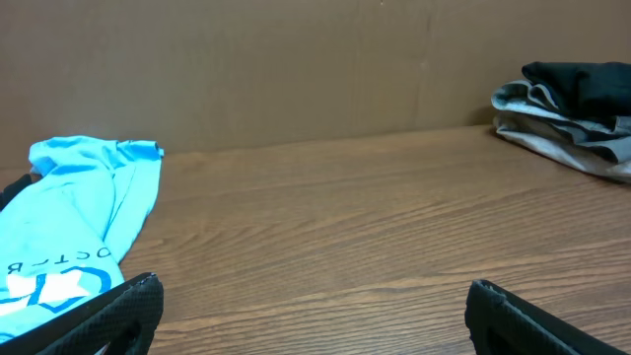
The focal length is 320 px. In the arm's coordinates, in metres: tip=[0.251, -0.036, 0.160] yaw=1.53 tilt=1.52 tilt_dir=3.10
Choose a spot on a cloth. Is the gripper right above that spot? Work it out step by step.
Cloth: at (73, 218)
Where the gripper would land: below the picture
Gap right in the picture ≈ -0.283 m
Gap up in the picture ≈ 0.234 m
Picture right, in the arm's axes = (cos(yaw), sin(yaw)) = (cos(1.53), sin(1.53)) = (0.041, 0.999)
Picture up, in the arm's axes = (-sin(yaw), cos(yaw)) = (-0.999, 0.041)
Move = gap right × picture right + gap up × picture up = -0.283 × (0.041, 0.999) + 0.234 × (-0.999, 0.041) = (-0.245, -0.273) m
New position = tip + move = (0.251, -0.036) + (-0.245, -0.273) = (0.006, -0.309) m
Distance to move = √((-0.245)² + (-0.273)²) = 0.367 m
Lined up (within 0.02 m)? 0.367 ≥ 0.02, so no
